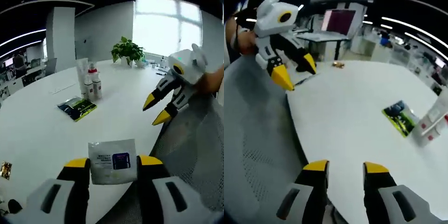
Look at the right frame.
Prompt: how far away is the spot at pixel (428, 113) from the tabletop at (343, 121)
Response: The distance of the tabletop at (343, 121) from the spot at pixel (428, 113) is about 10.3 inches.

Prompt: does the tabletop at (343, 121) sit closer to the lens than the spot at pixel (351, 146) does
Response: no

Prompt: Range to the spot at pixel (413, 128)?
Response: The depth of the spot at pixel (413, 128) is 9.8 inches.

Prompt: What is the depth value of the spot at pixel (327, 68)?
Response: Measured from the camera, the spot at pixel (327, 68) is 17.3 inches away.

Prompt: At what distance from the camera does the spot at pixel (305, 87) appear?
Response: The estimated depth of the spot at pixel (305, 87) from the camera is 12.9 inches.

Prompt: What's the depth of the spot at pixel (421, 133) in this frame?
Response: Relative to the camera, the spot at pixel (421, 133) sits at a depth of 8.3 inches.

